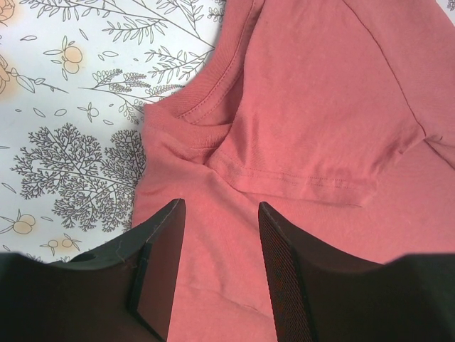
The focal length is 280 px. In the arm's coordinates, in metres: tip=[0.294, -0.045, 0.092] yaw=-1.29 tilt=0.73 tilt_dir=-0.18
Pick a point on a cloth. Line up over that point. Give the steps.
Cloth: at (316, 94)
Spot straight below the gripper: (187, 177)
Offset right in the picture ≈ 0.113 m
Offset up in the picture ≈ 0.063 m
Picture right, in the arm's axes = (cos(yaw), sin(yaw)) = (cos(-1.29), sin(-1.29)) = (0.277, -0.961)
Picture up, in the arm's axes = (-sin(yaw), cos(yaw)) = (0.961, 0.277)
Move = offset right · picture right + offset up · picture up = 0.113 · (0.277, -0.961) + 0.063 · (0.961, 0.277) = (0.092, -0.091) m
Target = tip + move = (0.294, -0.045) + (0.092, -0.091) = (0.386, -0.136) m
Length of the move = √(0.092² + (-0.091)²) = 0.129 m
Lined up already (within 0.02 m)? 0.129 ≥ 0.02, so no
